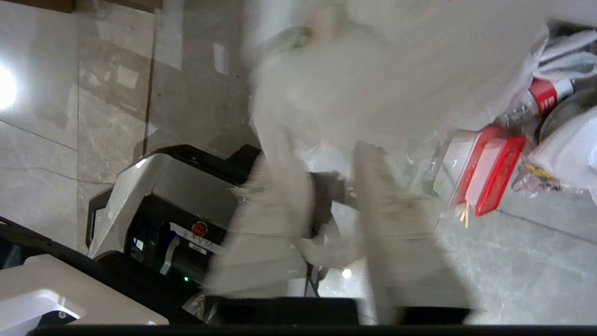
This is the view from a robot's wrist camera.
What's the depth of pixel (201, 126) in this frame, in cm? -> About 83.3 cm.
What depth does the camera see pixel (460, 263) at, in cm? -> About 74.1 cm.
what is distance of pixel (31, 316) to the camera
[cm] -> About 32.0 cm.
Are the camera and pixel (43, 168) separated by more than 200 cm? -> No.
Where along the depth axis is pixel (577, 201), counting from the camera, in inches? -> About 25.4 in.
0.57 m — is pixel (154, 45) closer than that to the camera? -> No.
